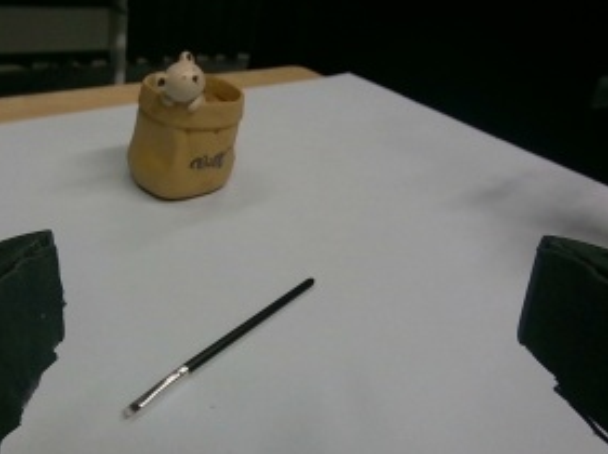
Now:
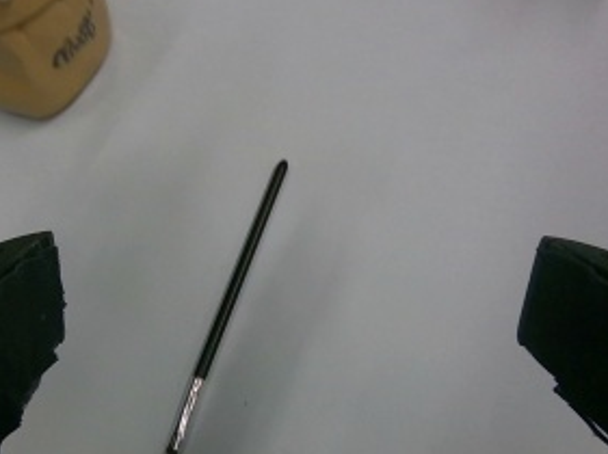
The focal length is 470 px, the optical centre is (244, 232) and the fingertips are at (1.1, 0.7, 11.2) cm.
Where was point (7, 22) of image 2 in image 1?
[183, 124]
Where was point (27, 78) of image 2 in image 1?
[171, 163]
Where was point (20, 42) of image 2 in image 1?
[182, 138]
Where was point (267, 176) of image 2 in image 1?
[295, 283]
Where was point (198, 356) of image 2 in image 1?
[193, 358]
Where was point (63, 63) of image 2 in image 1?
[195, 168]
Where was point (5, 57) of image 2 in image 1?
[168, 143]
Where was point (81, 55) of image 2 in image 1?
[207, 171]
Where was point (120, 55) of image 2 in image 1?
[226, 191]
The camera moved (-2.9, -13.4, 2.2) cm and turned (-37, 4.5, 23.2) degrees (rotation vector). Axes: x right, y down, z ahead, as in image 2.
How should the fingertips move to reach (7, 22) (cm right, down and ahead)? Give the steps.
Same point in image 1: (183, 124)
Lens distortion: small
With the camera's turn undone = (183, 124) rotated by (37, -4.5, -23.2) degrees = (-33, -250)
Shift in y = -250 - 22 = -272 px
Pixels from centre = -250 - 232 = -482 px
Depth = (focal length × move down - pixels from centre × move ahead) / shift = (470 × (-13.4) - (-482) × 2.2) / (-272) = (-6298 - (-1060.4)) / (-272) = -5237.6 / (-272) = 19.3 cm
Right of the camera = (x - centre x) × depth / focal length = (7 - 244) × 19.3 / 470 = -9.7 cm
Down from the camera = (y - centre y) × depth / focal length = (22 - 232) × 19.3 / 470 = -8.6 cm
Offset = (right, down, depth) - fingertips = (-9.7, -8.6, 19.3) - (1.1, 0.7, 11.2) = (-10.8, -9.3, 8.1) cm
Between the fingers? no
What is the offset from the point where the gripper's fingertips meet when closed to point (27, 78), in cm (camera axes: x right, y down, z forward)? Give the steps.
Same point in image 1: (171, 163)
Lens distortion: small
With the camera's turn undone = (171, 163) rotated by (37, -4.5, -23.2) degrees = (-10, -170)
Shift in y = -170 - 78 = -248 px
Pixels from centre = -170 - 232 = -402 px
Depth = (focal length × move down - pixels from centre × move ahead) / shift = (470 × (-13.4) - (-402) × 2.2) / (-248) = (-6298 - (-884.4)) / (-248) = -5413.6 / (-248) = 21.8 cm
Right of the camera = (x - centre x) × depth / focal length = (27 - 244) × 21.8 / 470 = -10.1 cm
Down from the camera = (y - centre y) × depth / focal length = (78 - 232) × 21.8 / 470 = -7.1 cm
Offset = (right, down, depth) - fingertips = (-10.1, -7.1, 21.8) - (1.1, 0.7, 11.2) = (-11.2, -7.8, 10.6) cm
Between the fingers? no
